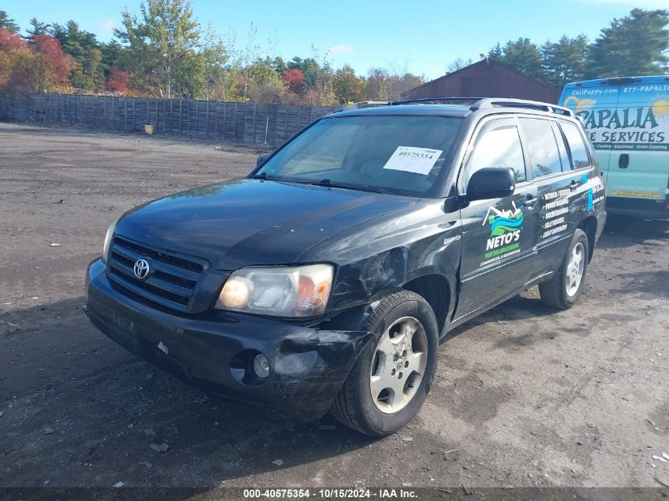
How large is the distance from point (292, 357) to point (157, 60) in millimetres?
49832

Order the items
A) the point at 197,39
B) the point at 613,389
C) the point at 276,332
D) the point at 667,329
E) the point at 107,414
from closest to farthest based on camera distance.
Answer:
the point at 276,332 < the point at 107,414 < the point at 613,389 < the point at 667,329 < the point at 197,39

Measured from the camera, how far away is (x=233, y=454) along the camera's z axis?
3.09 m

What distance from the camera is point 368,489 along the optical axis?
2.86 metres

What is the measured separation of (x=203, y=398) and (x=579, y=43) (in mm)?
68164

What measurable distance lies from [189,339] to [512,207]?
2646 millimetres

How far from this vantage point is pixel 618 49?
170 feet

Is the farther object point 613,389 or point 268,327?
point 613,389

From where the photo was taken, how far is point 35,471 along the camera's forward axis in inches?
113

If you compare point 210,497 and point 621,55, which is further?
point 621,55

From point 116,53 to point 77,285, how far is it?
79268 mm

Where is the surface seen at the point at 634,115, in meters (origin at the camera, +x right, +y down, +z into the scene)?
(4.73, -2.12, 9.07)

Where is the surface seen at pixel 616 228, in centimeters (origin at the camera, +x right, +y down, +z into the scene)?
(514, -40, 1050)

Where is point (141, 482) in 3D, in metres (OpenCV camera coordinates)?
(-0.94, 1.14, 2.81)

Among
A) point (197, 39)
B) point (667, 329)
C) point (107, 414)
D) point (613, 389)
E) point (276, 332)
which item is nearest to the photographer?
point (276, 332)

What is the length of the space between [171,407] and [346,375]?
129 centimetres

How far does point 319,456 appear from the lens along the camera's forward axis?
3.12 m

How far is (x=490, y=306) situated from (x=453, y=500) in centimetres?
191

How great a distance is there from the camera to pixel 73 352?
4229mm

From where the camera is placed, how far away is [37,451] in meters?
3.03

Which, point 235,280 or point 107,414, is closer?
point 235,280

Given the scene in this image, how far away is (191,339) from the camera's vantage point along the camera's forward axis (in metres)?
2.83

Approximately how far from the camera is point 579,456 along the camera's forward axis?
324 cm
